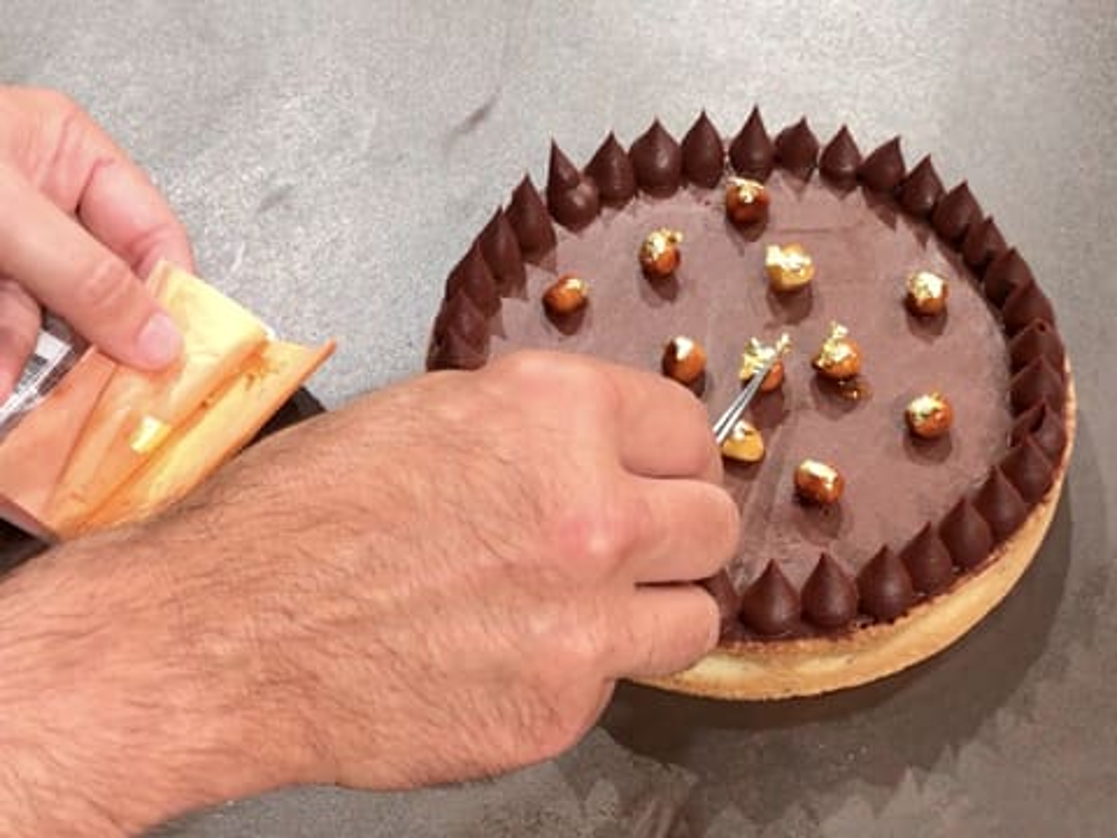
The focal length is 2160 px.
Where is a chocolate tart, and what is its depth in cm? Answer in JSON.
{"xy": [722, 301], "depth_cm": 72.3}
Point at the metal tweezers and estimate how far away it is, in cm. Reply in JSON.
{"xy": [743, 401], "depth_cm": 68.8}
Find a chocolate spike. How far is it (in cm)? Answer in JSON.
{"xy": [503, 254], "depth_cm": 72.6}
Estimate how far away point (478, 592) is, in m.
0.529
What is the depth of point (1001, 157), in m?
0.814
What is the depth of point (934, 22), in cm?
85.1
